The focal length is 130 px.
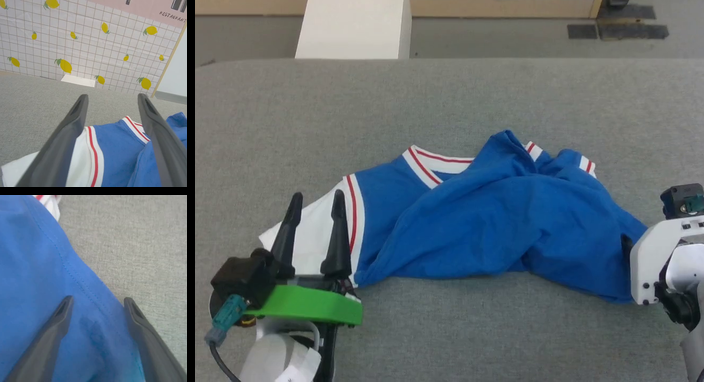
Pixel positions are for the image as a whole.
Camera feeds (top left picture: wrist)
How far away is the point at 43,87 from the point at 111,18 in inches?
21.66

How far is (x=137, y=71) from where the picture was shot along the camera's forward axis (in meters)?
0.81

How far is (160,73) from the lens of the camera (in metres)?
0.80

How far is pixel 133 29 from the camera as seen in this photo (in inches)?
26.83

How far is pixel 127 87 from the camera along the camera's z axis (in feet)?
2.87

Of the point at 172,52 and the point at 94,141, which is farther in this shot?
the point at 172,52

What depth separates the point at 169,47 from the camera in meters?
0.71

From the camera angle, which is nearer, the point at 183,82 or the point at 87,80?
the point at 87,80

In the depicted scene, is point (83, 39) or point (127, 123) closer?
point (127, 123)

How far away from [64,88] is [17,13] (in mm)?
628

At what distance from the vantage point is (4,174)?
0.17m

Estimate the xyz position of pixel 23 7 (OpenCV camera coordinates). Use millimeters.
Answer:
(-365, -451, 679)

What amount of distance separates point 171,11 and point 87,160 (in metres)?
0.80

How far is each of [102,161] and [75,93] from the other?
0.647 ft

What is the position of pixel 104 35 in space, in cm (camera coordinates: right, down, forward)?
(6.2, -33.0, 71.5)

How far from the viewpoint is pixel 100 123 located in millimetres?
266
